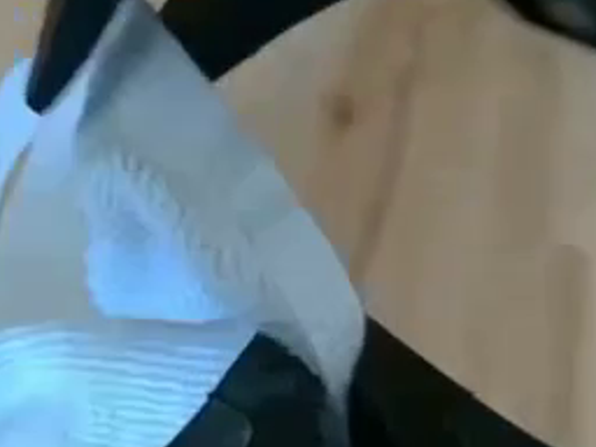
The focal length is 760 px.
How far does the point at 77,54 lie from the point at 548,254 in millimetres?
277

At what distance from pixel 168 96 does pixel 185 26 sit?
15 millimetres

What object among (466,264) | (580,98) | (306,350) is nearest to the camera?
(306,350)

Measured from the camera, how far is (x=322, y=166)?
1.037 feet

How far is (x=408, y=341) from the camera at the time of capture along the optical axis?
30.3cm

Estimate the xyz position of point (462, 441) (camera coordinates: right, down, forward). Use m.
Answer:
(0.014, 0.019, 0.067)

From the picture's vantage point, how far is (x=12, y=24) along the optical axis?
0.275 m

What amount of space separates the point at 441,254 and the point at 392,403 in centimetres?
25.8

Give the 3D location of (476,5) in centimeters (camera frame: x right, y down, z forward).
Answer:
(9.1, -11.3, 40.0)

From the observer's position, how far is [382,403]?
7.4 cm

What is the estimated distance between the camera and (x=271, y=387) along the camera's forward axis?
3.01 inches

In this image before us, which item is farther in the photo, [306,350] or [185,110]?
[185,110]

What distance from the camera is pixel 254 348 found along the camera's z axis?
86mm

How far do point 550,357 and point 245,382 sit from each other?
0.283 m

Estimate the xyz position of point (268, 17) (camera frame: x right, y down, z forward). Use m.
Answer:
(-0.006, -0.038, 0.138)

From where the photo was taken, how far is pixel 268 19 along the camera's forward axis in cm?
13.8

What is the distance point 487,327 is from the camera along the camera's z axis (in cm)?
32.4

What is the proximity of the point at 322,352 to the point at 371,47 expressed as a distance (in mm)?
285

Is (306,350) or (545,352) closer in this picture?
(306,350)

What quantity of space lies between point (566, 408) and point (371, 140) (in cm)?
14.0

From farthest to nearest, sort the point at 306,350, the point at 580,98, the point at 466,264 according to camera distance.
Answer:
the point at 580,98 → the point at 466,264 → the point at 306,350

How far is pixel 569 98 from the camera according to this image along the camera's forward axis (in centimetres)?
40.4
